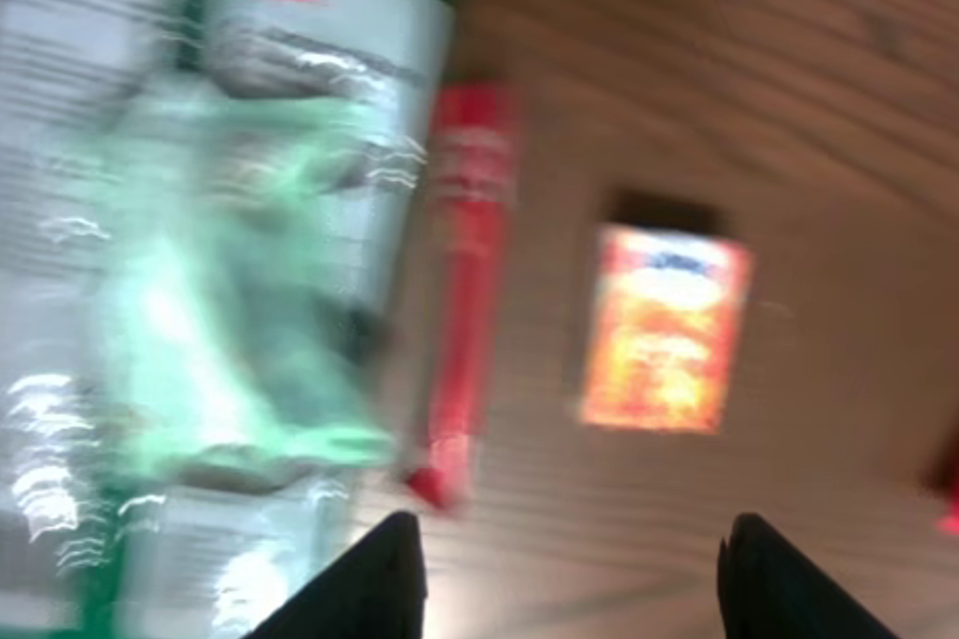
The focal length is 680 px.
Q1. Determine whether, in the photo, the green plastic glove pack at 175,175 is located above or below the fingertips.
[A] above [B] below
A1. A

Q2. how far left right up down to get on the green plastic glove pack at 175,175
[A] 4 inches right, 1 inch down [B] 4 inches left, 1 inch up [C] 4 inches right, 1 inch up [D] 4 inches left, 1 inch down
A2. B

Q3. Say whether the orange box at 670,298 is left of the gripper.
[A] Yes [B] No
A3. B

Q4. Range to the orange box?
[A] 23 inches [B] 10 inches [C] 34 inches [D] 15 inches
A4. B

